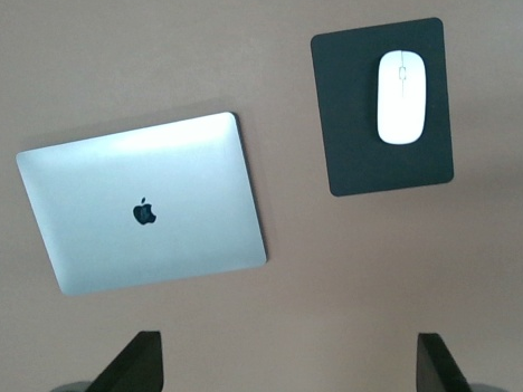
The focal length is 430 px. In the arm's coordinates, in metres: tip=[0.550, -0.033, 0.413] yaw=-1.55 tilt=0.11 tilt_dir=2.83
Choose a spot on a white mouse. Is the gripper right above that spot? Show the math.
White mouse: at (402, 98)
Going straight down, the gripper lands at: (320, 177)
Error right in the image: about 0.103 m
Error up in the image: about 0.100 m
Image right, in the arm's axes = (cos(yaw), sin(yaw)) = (cos(-1.55), sin(-1.55)) = (0.021, -1.000)
Image up, in the arm's axes = (-sin(yaw), cos(yaw)) = (1.000, 0.021)
Move = error right * image right + error up * image up = 0.103 * (0.021, -1.000) + 0.100 * (1.000, 0.021) = (0.102, -0.101) m
Goal = tip + move = (0.550, -0.033) + (0.102, -0.101) = (0.652, -0.134) m
Length of the move = sqrt(0.102^2 + (-0.101)^2) = 0.144 m
Lined up (within 0.02 m)? 0.144 >= 0.02, so no
